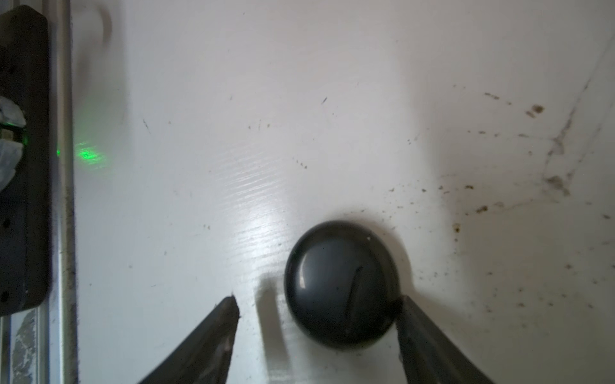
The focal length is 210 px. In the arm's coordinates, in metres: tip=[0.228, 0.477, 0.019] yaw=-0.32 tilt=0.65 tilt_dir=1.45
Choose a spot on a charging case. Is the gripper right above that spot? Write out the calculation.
Charging case: pixel (340, 283)
Spot straight below the gripper: (313, 310)
Gap right in the picture ≈ 0.012 m
Gap up in the picture ≈ 0.012 m
Picture right, in the arm's axes = (cos(yaw), sin(yaw)) = (cos(-0.32), sin(-0.32)) = (0.949, -0.315)
Picture up, in the arm's axes = (-sin(yaw), cos(yaw)) = (0.315, 0.949)
Move = gap right × picture right + gap up × picture up = 0.012 × (0.949, -0.315) + 0.012 × (0.315, 0.949) = (0.015, 0.008) m
New position = tip + move = (0.228, 0.477) + (0.015, 0.008) = (0.243, 0.485) m
Distance to move = √(0.015² + 0.008²) = 0.017 m
Lined up (within 0.02 m)? 0.017 < 0.02, so yes
